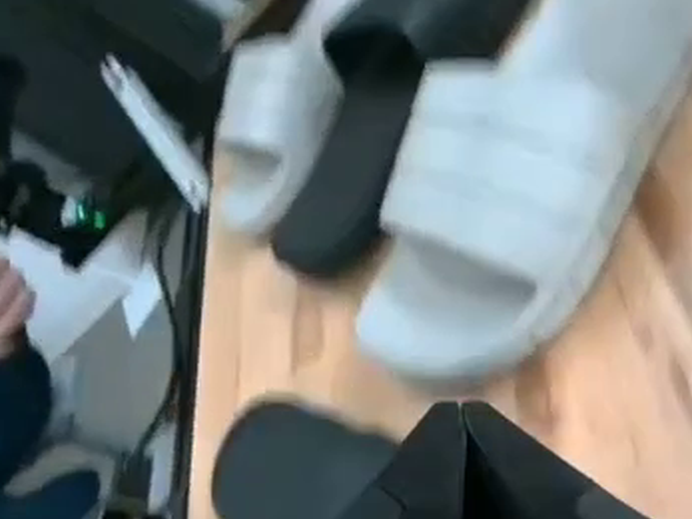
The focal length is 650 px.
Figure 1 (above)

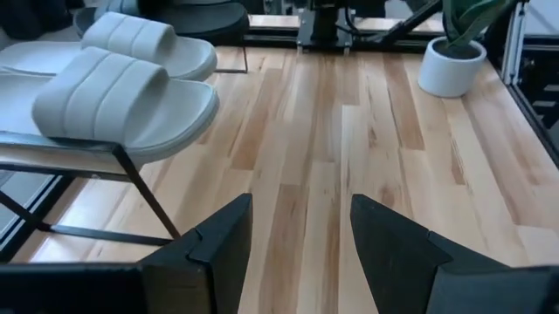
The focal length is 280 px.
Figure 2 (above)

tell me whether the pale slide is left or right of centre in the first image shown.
right
